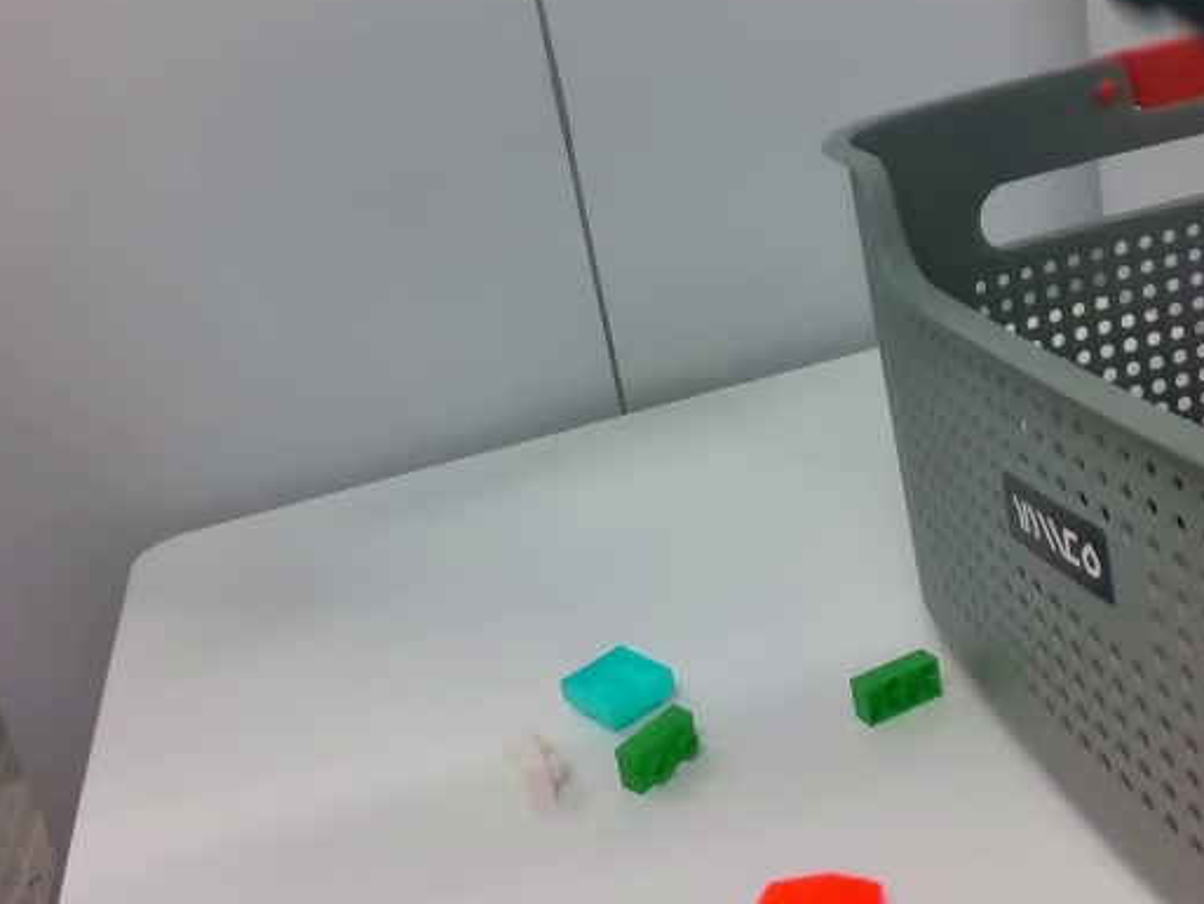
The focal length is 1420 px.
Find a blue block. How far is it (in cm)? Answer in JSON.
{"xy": [620, 686], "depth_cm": 55.1}
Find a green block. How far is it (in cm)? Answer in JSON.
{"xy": [909, 682], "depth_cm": 51.6}
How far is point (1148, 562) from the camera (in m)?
0.358
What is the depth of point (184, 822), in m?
0.551
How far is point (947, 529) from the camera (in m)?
0.501
